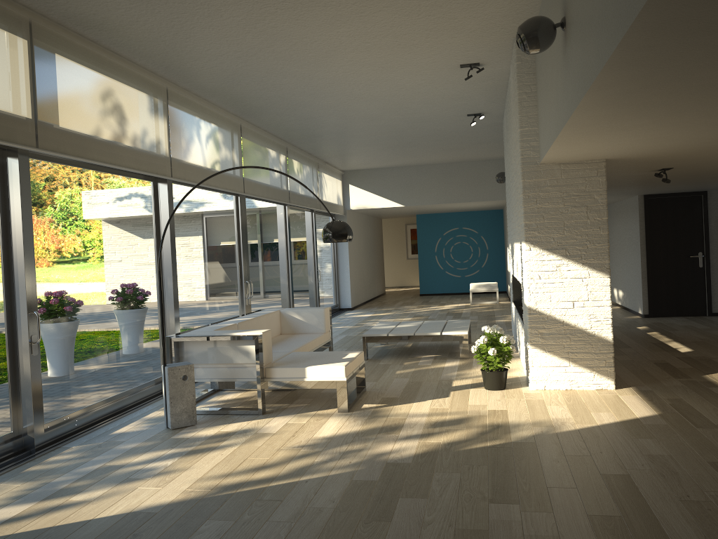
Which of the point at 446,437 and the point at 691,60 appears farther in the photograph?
the point at 446,437

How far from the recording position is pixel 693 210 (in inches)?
383

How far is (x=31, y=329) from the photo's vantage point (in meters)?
4.33

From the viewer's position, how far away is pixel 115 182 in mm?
5460

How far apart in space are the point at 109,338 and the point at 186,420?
1108mm

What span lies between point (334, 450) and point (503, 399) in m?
1.75

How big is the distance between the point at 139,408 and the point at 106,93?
268 cm

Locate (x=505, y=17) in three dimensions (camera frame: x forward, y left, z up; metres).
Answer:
(4.88, -1.15, 1.91)

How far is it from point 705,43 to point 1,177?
4.24m

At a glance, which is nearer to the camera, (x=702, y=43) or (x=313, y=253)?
(x=702, y=43)

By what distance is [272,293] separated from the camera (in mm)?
9042

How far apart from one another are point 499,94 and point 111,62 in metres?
4.32

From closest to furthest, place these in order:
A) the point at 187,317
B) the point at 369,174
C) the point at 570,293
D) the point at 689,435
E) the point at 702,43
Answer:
1. the point at 702,43
2. the point at 689,435
3. the point at 570,293
4. the point at 187,317
5. the point at 369,174

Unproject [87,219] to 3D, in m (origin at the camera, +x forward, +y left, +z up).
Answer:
(5.05, 2.21, 0.34)

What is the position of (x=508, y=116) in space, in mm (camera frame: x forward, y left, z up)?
(7118, -1714, 1662)

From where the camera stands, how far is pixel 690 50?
2.28 metres

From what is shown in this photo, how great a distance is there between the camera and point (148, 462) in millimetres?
3956

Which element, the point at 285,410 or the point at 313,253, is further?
the point at 313,253

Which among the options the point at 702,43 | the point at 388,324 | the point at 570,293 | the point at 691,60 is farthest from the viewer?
the point at 388,324

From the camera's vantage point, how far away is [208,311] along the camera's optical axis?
696cm

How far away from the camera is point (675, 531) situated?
269 centimetres

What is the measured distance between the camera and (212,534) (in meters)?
2.88

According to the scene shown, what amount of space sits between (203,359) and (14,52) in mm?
2635
